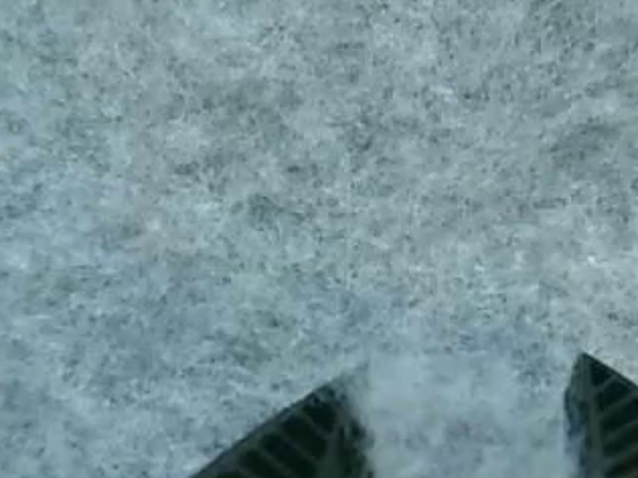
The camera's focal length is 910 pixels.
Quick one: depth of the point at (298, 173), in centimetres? approximately 13.5 centimetres
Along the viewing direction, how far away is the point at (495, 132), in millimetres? approximately 131 millimetres
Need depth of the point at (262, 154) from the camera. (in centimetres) approximately 13.6 centimetres
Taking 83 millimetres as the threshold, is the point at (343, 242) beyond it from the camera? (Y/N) Y
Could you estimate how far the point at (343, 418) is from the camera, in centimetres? approximately 12.3 centimetres
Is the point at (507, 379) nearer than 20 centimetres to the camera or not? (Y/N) Y
